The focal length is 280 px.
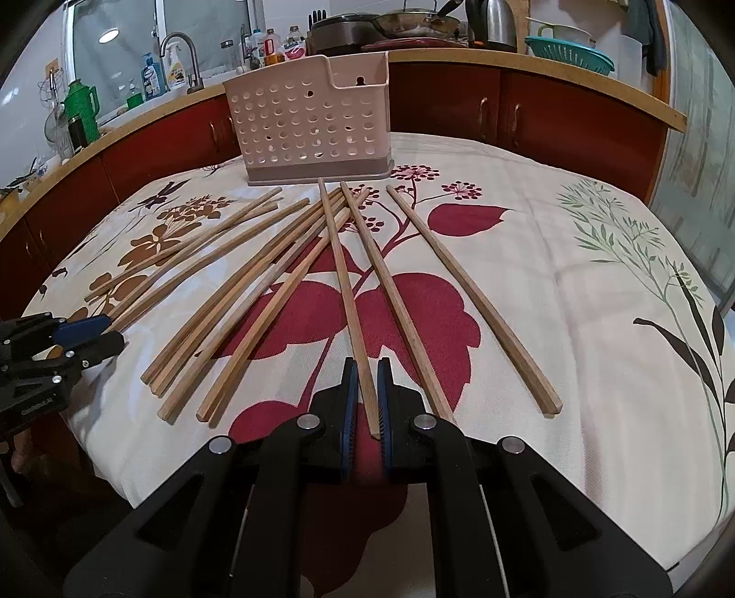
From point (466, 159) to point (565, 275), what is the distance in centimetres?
24.1

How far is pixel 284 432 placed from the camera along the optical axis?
0.073m

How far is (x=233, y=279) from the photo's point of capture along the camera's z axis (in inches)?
7.22

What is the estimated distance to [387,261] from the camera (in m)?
0.191

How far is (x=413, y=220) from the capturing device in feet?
0.733

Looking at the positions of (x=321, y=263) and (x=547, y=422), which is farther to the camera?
(x=321, y=263)

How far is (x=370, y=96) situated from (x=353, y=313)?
21.9 centimetres

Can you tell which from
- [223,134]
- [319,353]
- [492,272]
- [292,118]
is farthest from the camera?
[223,134]

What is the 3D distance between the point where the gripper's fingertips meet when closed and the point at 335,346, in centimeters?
2.7

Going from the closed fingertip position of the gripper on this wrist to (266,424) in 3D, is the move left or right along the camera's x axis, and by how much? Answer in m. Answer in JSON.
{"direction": "left", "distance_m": 0.048}

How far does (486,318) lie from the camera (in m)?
0.147

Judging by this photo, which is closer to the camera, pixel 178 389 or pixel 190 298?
pixel 178 389

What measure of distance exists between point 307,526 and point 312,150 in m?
0.320

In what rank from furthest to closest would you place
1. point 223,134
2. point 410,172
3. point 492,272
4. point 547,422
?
point 223,134 → point 410,172 → point 492,272 → point 547,422

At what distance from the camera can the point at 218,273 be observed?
19.8 centimetres

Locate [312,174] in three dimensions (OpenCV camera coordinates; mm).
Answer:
(-64, -140, 300)

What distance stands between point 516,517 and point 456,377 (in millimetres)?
84

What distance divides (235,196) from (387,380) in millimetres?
312

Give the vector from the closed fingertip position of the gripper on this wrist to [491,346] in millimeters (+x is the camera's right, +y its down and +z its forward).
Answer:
(63, -10, 6)

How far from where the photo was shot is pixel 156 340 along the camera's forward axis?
155mm

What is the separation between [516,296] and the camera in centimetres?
15.8

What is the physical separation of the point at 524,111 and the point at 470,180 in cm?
39.2

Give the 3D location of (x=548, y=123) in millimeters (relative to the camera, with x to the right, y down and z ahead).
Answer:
(383, -365, 425)

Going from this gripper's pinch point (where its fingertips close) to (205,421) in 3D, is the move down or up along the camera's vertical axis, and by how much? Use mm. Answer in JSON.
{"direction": "down", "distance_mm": 22}

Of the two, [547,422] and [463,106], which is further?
[463,106]

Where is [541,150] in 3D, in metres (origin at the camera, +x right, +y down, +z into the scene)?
(0.384, -0.321, 0.478)

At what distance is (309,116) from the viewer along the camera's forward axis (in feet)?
0.816
